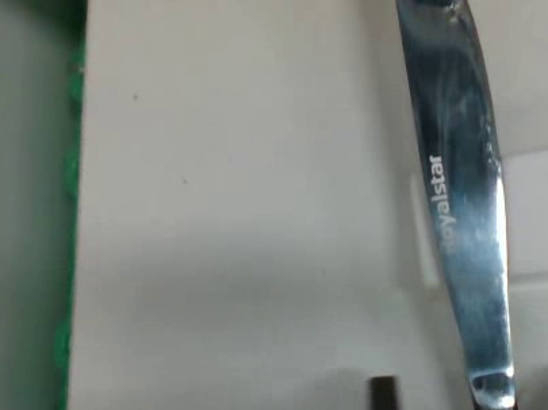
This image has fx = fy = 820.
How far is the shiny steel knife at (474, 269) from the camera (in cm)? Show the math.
Actual size: about 1.6 cm
Opposite edges: (443, 274), (507, 264)
Size in pixels = sqrt((507 - 443)^2 + (274 - 264)^2) = 65 px
Depth = focal length * actual size / size in pixels = 820 * 1.6 / 65 = 20.2 cm
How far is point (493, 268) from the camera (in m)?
0.205
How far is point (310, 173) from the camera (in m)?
0.229
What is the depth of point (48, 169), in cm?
45.7
